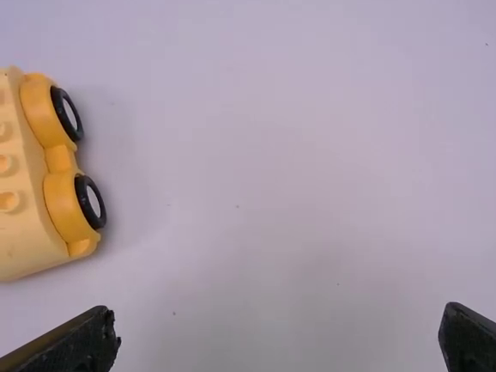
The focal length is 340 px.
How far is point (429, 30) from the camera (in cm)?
23.6
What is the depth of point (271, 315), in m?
0.173
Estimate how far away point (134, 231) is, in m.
0.172
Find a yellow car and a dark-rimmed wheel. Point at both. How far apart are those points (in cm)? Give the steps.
Yellow car: pixel (52, 207), depth ≈ 13.6 cm
Dark-rimmed wheel: pixel (92, 205), depth ≈ 14.9 cm
Offset in the image plane ≈ 0.9 cm
Depth offset = 14.9 − 13.6 = 1.3 cm
Distance = √(offset in the image plane² + depth offset²) = √(0.9² + 1.3²) = 1.6 cm
